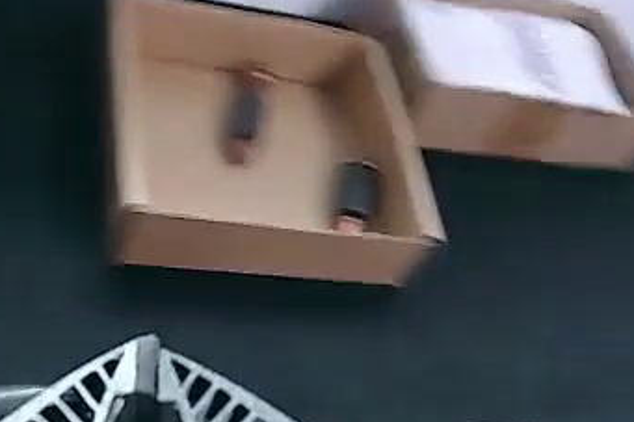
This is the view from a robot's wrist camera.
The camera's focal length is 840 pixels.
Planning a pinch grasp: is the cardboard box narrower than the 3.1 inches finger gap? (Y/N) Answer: N
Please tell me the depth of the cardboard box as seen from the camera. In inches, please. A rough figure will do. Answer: About 16 inches
